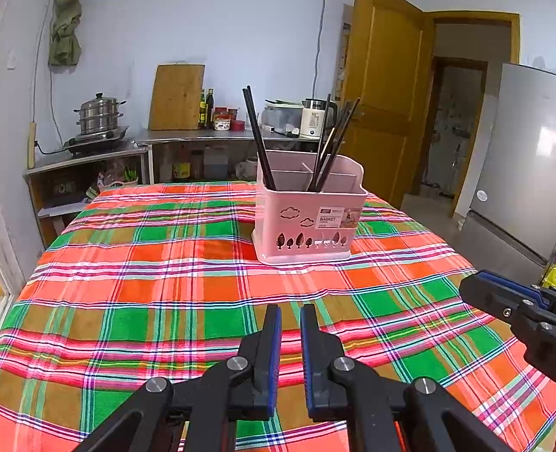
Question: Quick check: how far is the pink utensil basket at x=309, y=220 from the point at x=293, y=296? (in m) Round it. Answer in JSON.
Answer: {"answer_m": 0.11}

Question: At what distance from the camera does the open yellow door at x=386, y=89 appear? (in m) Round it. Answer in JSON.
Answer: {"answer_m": 1.59}

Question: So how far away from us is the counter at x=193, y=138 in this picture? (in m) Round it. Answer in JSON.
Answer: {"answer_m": 1.25}

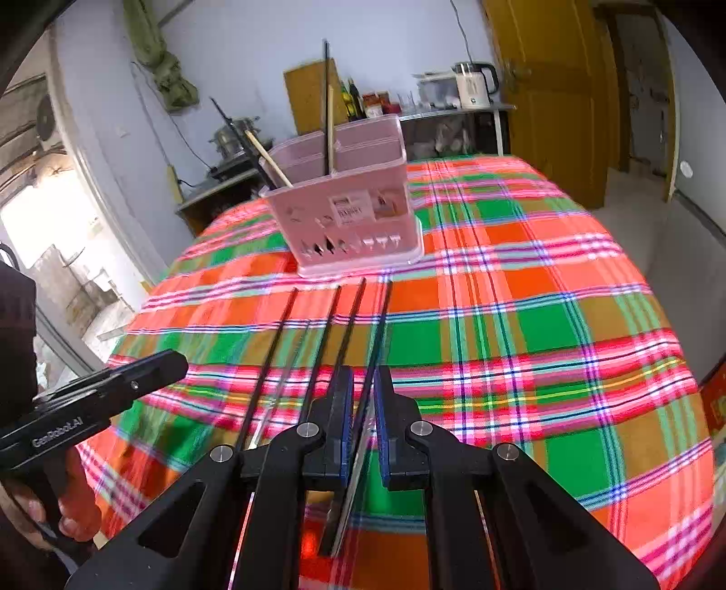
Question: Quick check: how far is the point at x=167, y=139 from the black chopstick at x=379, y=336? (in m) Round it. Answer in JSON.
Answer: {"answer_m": 1.74}

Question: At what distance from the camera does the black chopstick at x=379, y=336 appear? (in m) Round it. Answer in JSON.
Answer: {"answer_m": 0.23}

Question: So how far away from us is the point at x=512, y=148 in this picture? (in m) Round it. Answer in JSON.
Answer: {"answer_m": 1.19}

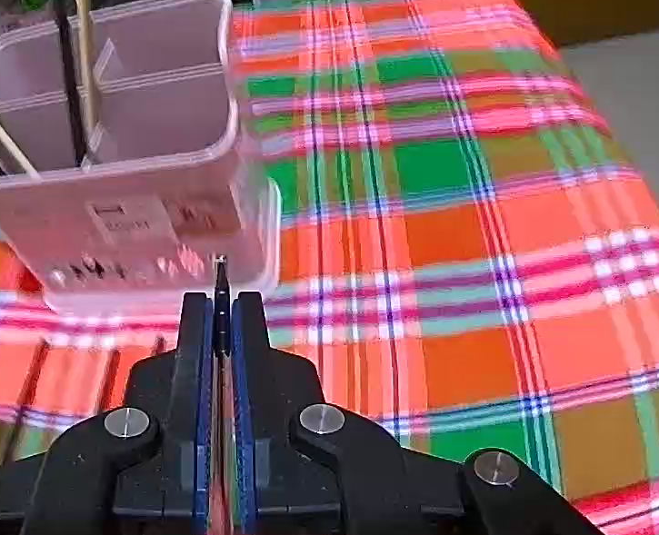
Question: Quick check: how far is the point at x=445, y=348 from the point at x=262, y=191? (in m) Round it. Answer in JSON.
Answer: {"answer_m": 0.14}

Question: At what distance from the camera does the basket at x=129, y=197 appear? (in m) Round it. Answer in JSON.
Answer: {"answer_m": 0.24}

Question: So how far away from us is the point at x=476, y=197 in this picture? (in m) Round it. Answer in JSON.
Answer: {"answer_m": 0.33}

